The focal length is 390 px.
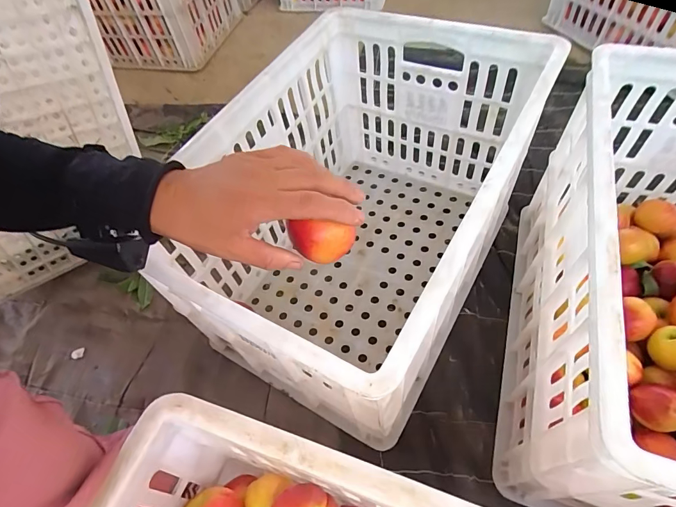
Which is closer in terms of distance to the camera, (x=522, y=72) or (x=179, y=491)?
(x=179, y=491)

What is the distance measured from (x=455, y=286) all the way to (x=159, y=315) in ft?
1.636

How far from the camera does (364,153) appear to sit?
0.807m

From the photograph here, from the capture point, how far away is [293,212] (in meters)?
0.279

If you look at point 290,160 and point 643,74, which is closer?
point 290,160

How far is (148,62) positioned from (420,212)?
2.835 feet

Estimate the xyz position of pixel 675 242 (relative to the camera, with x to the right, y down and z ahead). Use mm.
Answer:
(479, -16, 573)

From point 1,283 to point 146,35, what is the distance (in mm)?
713

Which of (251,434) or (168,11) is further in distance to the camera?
(168,11)

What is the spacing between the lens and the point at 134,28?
3.242 feet

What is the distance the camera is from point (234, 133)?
19.29 inches

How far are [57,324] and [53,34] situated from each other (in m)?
0.459

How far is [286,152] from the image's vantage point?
0.312 meters

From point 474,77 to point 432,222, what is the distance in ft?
0.807

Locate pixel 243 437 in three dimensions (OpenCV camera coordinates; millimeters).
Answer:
(-67, 130, 272)

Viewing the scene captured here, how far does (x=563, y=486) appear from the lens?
36.7cm

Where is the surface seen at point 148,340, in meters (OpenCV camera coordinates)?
(-0.320, 0.148, 0.650)

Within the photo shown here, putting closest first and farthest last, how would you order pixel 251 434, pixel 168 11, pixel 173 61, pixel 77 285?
pixel 251 434 < pixel 77 285 < pixel 168 11 < pixel 173 61

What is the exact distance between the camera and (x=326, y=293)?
0.673 m

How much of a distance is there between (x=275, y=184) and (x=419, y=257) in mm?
451

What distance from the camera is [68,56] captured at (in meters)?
0.519

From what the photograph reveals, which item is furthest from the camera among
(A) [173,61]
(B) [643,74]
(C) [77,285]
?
(A) [173,61]

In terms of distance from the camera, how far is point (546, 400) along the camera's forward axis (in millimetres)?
412
